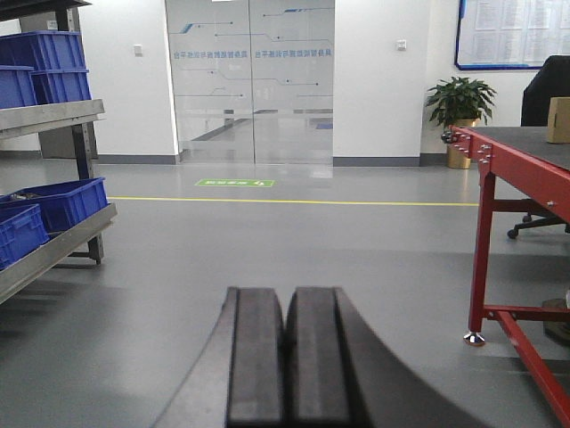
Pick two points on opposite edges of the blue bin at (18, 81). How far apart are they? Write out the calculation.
Physical size ≈ 14.1 cm
Endpoints: (18, 67), (18, 106)
Size in the image = 106 - 67 = 39 px
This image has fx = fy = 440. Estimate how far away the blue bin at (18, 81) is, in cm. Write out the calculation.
Distance from the camera = focal length × physical size / size in the image = 440 × 14.1 / 39 = 159.1 cm
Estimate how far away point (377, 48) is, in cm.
456.8
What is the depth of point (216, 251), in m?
2.595
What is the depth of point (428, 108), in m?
4.793
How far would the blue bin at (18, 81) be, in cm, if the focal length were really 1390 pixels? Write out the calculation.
Distance from the camera = focal length × physical size / size in the image = 1390 × 14.1 / 39 = 502.5 cm
